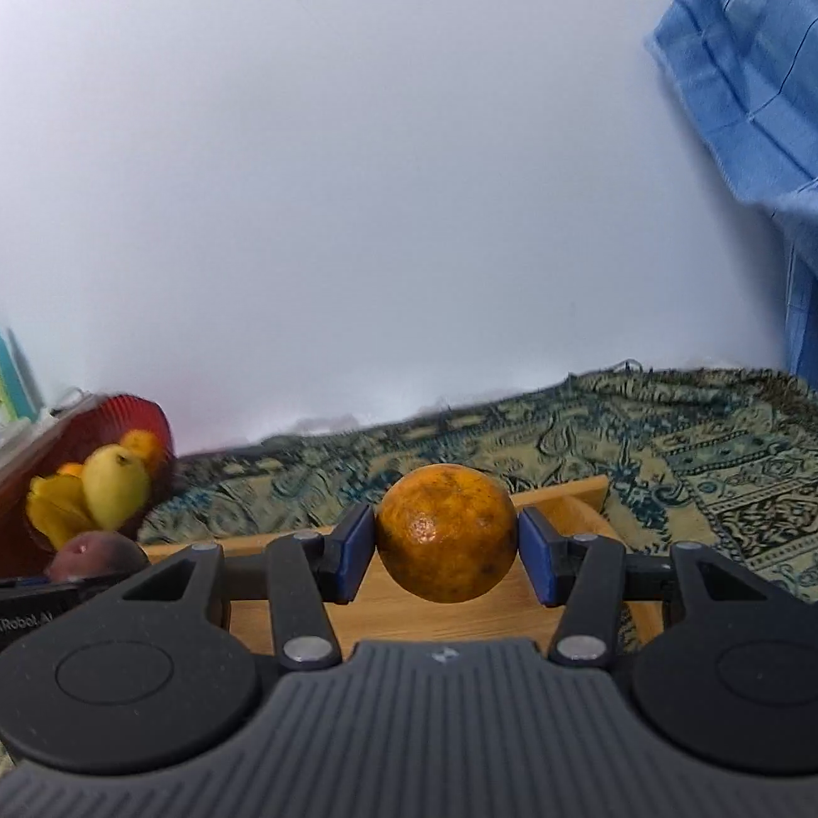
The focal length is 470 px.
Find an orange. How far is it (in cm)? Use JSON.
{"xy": [447, 521], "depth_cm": 12.6}
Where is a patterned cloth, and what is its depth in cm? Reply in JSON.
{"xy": [744, 464], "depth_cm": 28.8}
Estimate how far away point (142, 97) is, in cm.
41.2
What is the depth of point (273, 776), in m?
0.03
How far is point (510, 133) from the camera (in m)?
0.44
